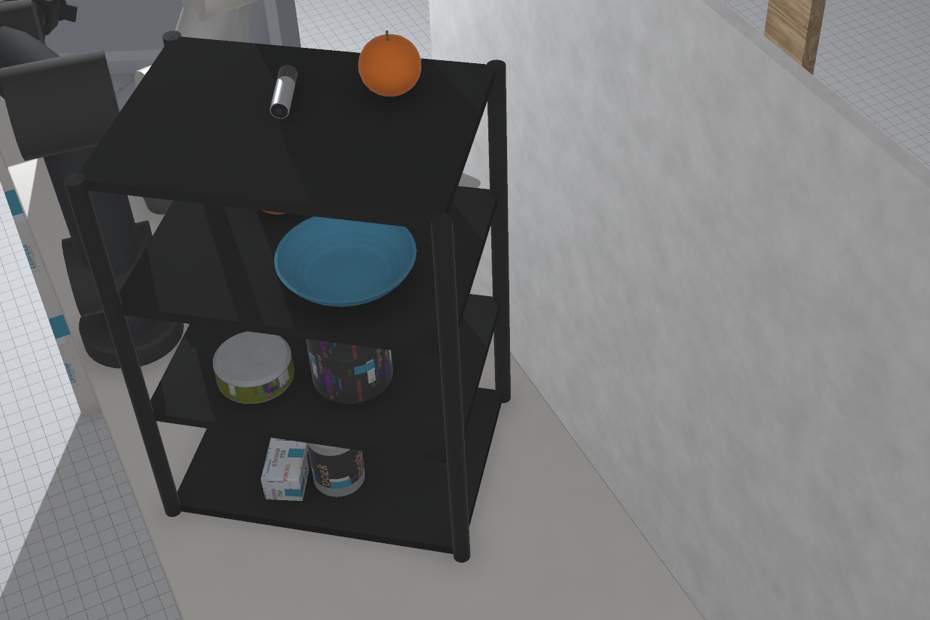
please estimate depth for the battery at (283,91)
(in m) 1.27 m
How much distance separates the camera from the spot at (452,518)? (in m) 1.44 m
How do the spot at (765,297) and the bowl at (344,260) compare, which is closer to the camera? The bowl at (344,260)
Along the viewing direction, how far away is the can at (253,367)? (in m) 1.43 m
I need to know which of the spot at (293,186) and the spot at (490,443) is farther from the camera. The spot at (490,443)
